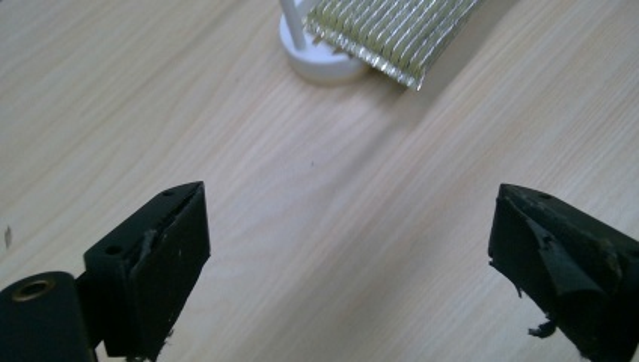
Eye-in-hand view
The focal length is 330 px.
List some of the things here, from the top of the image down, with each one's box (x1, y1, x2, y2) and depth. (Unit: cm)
- gold ribbed packet: [304, 0, 482, 89], 19.1 cm
- white plastic stand: [279, 0, 368, 84], 20.7 cm

